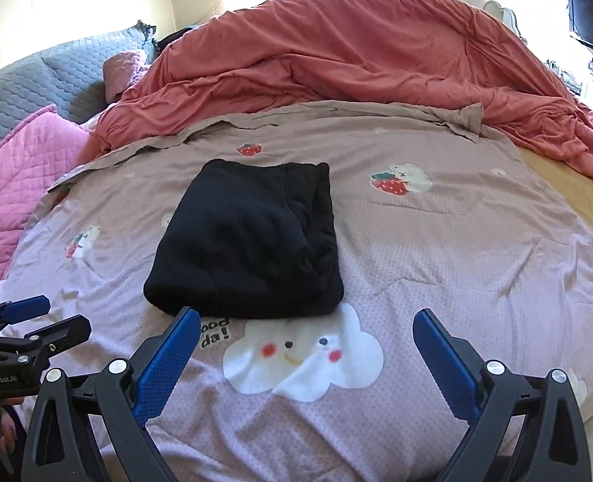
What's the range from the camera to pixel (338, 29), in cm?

roughly 54.7 cm

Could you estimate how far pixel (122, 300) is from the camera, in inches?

roughly 10.9 in

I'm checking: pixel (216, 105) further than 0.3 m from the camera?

yes

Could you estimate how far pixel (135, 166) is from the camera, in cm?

roughly 56.2 cm

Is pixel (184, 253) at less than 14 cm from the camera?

no

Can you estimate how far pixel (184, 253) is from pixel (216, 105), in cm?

roughly 54.7 cm

